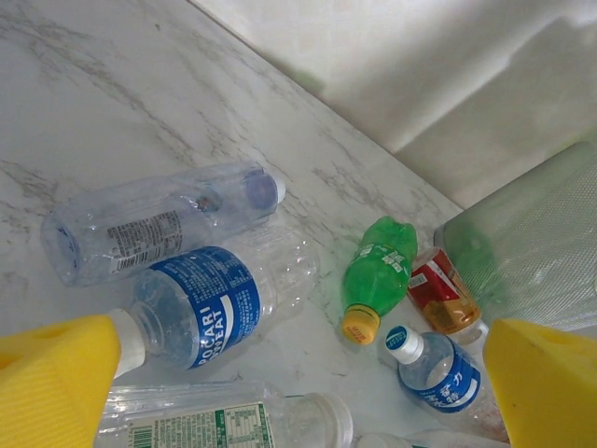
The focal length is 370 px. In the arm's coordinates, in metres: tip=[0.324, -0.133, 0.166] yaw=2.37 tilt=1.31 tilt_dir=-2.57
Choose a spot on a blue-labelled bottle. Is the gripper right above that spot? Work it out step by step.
Blue-labelled bottle: at (200, 303)
Spot straight below the gripper: (145, 407)
Gap right in the picture ≈ 0.012 m
Gap up in the picture ≈ 0.049 m
Picture right, in the arm's axes = (cos(yaw), sin(yaw)) = (cos(2.37), sin(2.37)) = (-0.717, 0.697)
Picture up, in the arm's axes = (-sin(yaw), cos(yaw)) = (-0.697, -0.717)
Move = gap right * picture right + gap up * picture up = 0.012 * (-0.717, 0.697) + 0.049 * (-0.697, -0.717) = (-0.043, -0.027) m
Goal = tip + move = (0.324, -0.133) + (-0.043, -0.027) = (0.281, -0.160) m
Distance to move = sqrt((-0.043)^2 + (-0.027)^2) = 0.051 m
Lined up (within 0.02 m)? 0.051 >= 0.02, so no
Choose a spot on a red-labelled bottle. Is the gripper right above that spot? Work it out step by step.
Red-labelled bottle: at (443, 294)
Spot straight below the gripper: (145, 407)
Gap right in the picture ≈ 0.309 m
Gap up in the picture ≈ 0.174 m
Picture right, in the arm's axes = (cos(yaw), sin(yaw)) = (cos(2.37), sin(2.37)) = (-0.717, 0.697)
Picture up, in the arm's axes = (-sin(yaw), cos(yaw)) = (-0.697, -0.717)
Move = gap right * picture right + gap up * picture up = 0.309 * (-0.717, 0.697) + 0.174 * (-0.697, -0.717) = (-0.343, 0.091) m
Goal = tip + move = (0.324, -0.133) + (-0.343, 0.091) = (-0.019, -0.042) m
Distance to move = sqrt((-0.343)^2 + 0.091^2) = 0.355 m
Lined up (within 0.02 m)? 0.355 >= 0.02, so no
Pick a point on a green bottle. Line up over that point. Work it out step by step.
Green bottle: at (378, 271)
Spot straight below the gripper: (145, 407)
Gap right in the picture ≈ 0.183 m
Gap up in the picture ≈ 0.149 m
Picture right, in the arm's axes = (cos(yaw), sin(yaw)) = (cos(2.37), sin(2.37)) = (-0.717, 0.697)
Picture up, in the arm's axes = (-sin(yaw), cos(yaw)) = (-0.697, -0.717)
Move = gap right * picture right + gap up * picture up = 0.183 * (-0.717, 0.697) + 0.149 * (-0.697, -0.717) = (-0.235, 0.021) m
Goal = tip + move = (0.324, -0.133) + (-0.235, 0.021) = (0.089, -0.112) m
Distance to move = sqrt((-0.235)^2 + 0.021^2) = 0.236 m
Lined up before moving (within 0.02 m)? 0.236 >= 0.02, so no
